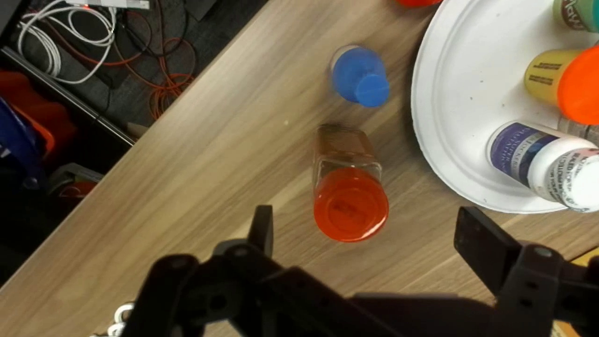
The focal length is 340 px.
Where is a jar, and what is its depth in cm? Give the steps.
Pixel: (544, 157)
Edge pixels: (537, 195), (558, 131)
Size in pixels = sqrt((558 - 537)**2 + (195 - 131)**2) = 67 px
True size ~ 4.6 cm
Depth = focal length * true size / size in pixels = 340 * 4.6 / 67 = 23.3 cm
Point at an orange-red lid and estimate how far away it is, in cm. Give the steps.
Pixel: (350, 202)
Edge pixels: (314, 204), (388, 204)
Size in pixels = 388 - 314 = 74 px
True size ~ 4.3 cm
Depth = focal length * true size / size in pixels = 340 * 4.3 / 74 = 19.8 cm
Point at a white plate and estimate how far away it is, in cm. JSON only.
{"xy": [487, 35], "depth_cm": 25.8}
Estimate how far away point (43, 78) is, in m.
1.379
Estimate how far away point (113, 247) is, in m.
0.344
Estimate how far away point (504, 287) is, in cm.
9.1
